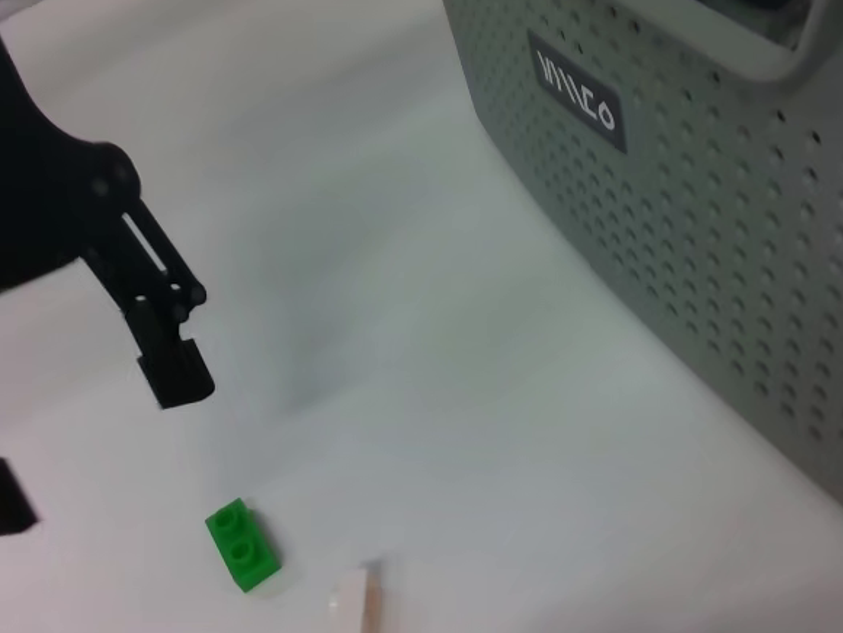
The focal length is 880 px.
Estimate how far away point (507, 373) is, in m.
0.347
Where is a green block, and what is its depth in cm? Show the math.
Pixel: (247, 553)
Endpoints: (223, 508), (262, 582)
Size in pixels = √((262 - 223)² + (582 - 508)²) = 84 px
Physical size ≈ 3.2 cm
Distance from the camera = focal length × physical size / size in pixels = 880 × 3.2 / 84 = 33.5 cm
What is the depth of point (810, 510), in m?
0.280
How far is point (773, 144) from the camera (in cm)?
19.7
